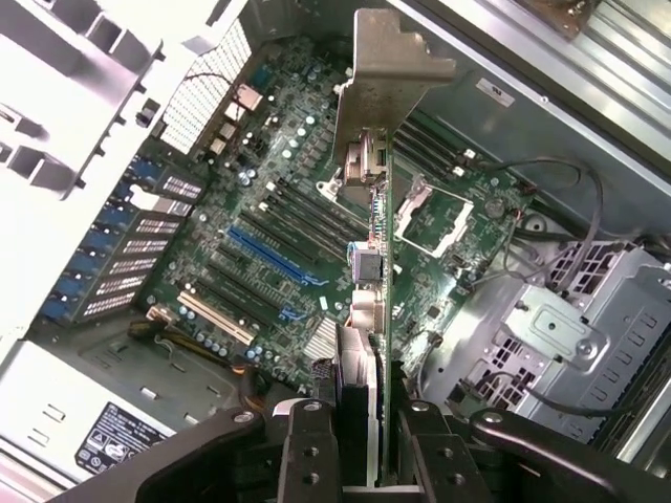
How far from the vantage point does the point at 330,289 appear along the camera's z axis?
1.398 ft

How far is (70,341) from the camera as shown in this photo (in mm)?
307

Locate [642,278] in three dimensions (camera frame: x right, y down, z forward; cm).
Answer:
(25.0, 1.7, 33.1)

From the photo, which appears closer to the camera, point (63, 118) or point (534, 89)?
point (534, 89)

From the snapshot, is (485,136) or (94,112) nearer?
(485,136)

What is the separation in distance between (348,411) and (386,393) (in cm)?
1.2

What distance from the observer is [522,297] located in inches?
13.85

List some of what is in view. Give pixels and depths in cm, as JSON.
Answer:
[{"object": "gpu", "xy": [375, 262], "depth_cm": 13.6}]

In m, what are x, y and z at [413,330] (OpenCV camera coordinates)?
(0.082, 0.077, 0.430)

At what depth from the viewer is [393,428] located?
11.7cm

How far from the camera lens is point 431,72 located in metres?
0.100

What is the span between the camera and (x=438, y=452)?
86 mm

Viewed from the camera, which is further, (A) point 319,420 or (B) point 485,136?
(B) point 485,136

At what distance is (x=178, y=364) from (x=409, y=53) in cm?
35.3

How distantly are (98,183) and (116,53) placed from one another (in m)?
0.201

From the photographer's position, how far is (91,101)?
431mm

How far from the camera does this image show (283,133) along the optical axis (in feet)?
1.378

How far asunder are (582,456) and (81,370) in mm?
306
